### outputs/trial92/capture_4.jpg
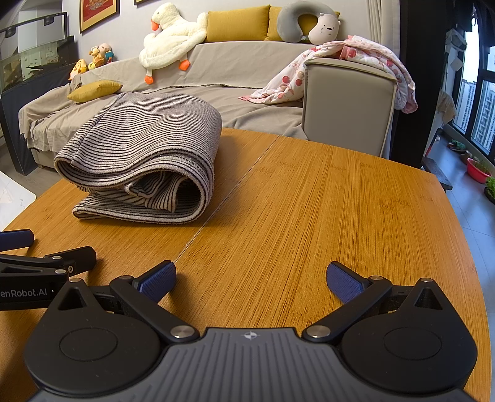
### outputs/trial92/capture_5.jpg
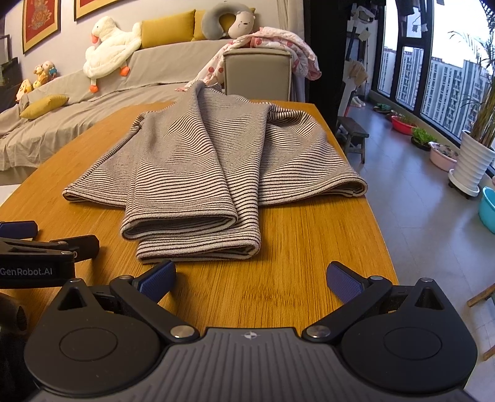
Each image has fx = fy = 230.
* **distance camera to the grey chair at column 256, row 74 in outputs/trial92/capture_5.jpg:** 69 cm
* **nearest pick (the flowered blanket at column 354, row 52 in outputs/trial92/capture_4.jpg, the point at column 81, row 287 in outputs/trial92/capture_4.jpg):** the point at column 81, row 287 in outputs/trial92/capture_4.jpg
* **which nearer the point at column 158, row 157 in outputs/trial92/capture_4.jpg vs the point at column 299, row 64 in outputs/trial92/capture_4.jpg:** the point at column 158, row 157 in outputs/trial92/capture_4.jpg
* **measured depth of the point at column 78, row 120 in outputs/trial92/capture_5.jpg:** 82 cm
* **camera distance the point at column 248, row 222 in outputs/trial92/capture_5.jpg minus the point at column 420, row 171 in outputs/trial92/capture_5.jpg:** -119 cm
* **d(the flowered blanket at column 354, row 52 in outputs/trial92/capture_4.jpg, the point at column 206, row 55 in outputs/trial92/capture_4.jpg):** 90 cm
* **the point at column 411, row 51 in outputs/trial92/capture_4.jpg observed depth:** 61 cm
